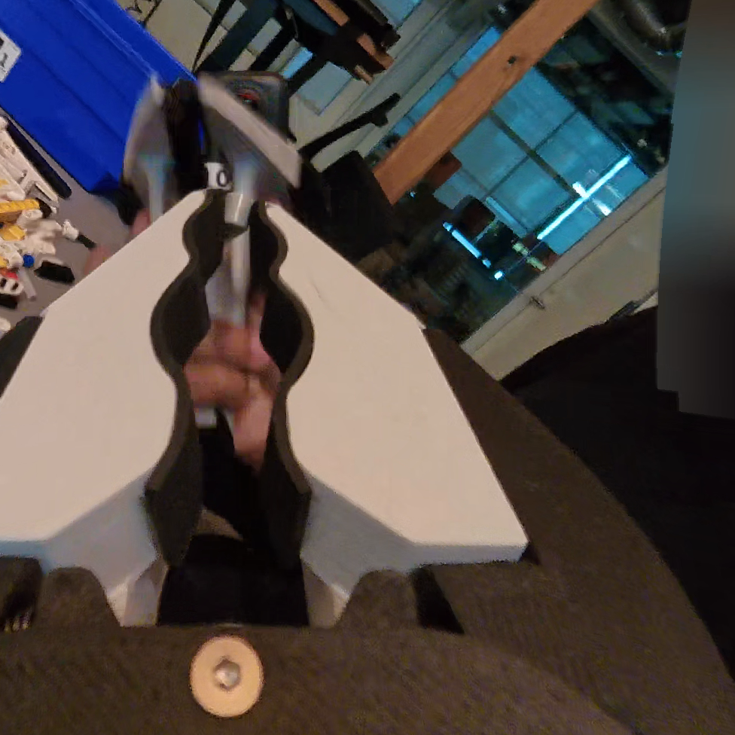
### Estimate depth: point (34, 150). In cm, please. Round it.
38 centimeters.

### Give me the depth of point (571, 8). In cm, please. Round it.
264 centimeters.

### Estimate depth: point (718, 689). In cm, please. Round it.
7 centimeters.

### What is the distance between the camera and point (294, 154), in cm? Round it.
21 centimeters.

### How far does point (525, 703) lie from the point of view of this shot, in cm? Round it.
6 centimeters.

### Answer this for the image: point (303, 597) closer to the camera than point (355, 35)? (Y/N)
Y.

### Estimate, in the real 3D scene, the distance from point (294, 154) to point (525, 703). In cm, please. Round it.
19 centimeters.

